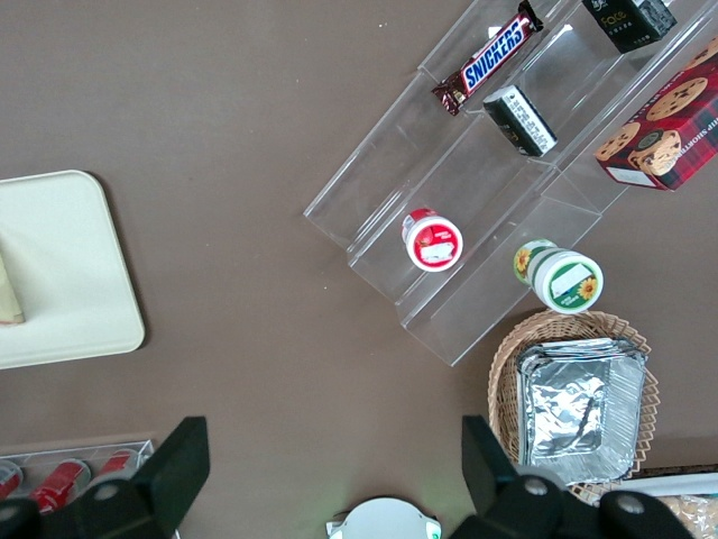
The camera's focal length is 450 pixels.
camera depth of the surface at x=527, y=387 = 577 mm.
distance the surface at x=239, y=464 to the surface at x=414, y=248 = 490 mm.
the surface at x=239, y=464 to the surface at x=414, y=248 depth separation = 286 mm.
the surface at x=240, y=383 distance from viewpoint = 647 mm.
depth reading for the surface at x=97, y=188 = 559 mm.
